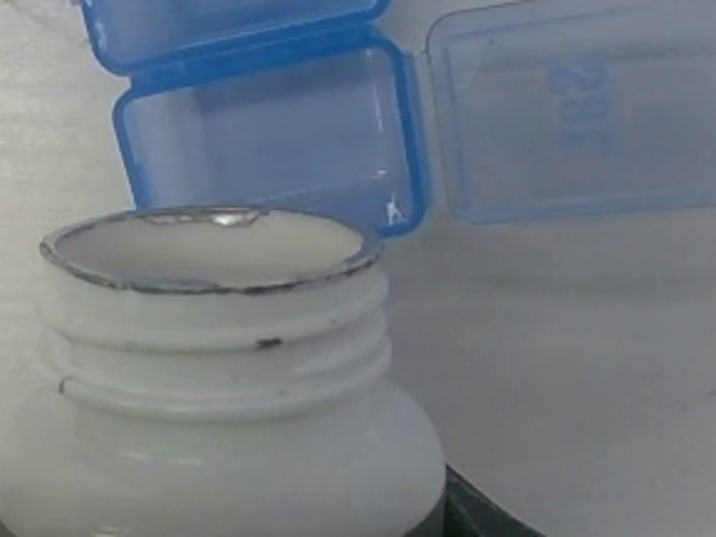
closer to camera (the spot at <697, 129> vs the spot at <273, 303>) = the spot at <273, 303>
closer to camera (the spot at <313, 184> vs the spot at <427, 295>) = the spot at <313, 184>
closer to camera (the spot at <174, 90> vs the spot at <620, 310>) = the spot at <174, 90>
